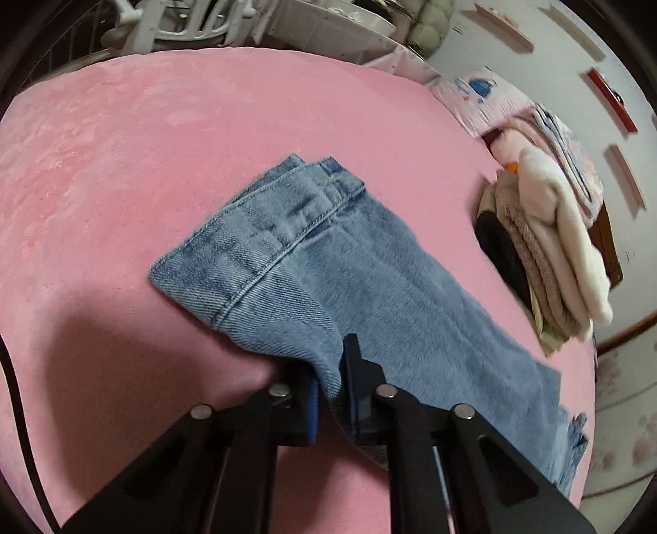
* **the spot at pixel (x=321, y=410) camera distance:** 99mm.
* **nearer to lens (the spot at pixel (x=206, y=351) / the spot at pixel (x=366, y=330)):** The spot at pixel (x=206, y=351).
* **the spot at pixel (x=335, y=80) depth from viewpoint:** 320mm.
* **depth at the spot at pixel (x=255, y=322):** 91mm.
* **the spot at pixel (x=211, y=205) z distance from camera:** 118mm.
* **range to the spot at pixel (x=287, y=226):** 118mm.
